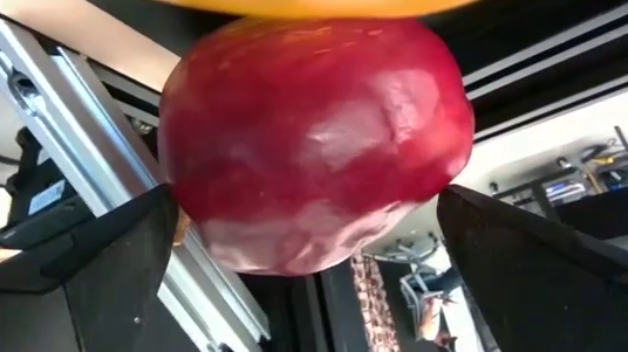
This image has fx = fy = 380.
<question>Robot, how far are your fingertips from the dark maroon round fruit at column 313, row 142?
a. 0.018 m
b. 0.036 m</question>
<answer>b. 0.036 m</answer>
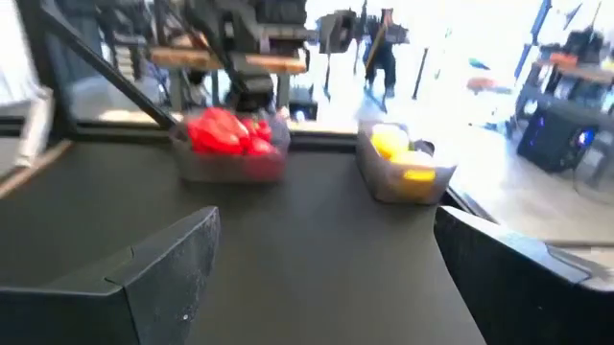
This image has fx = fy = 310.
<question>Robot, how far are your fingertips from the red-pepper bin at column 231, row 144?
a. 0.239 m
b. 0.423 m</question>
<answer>b. 0.423 m</answer>
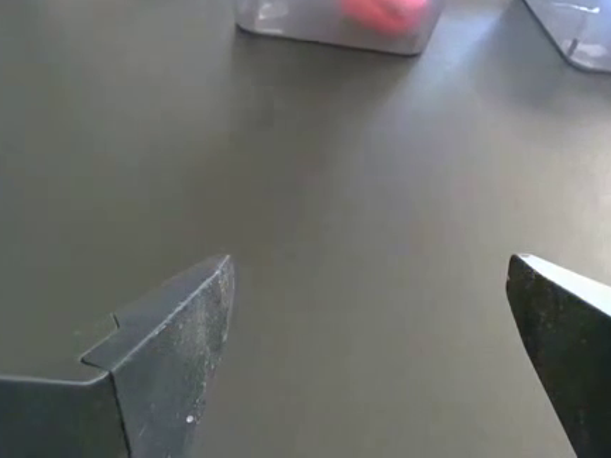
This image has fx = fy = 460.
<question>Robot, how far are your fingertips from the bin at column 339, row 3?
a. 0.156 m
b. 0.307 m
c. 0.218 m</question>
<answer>b. 0.307 m</answer>
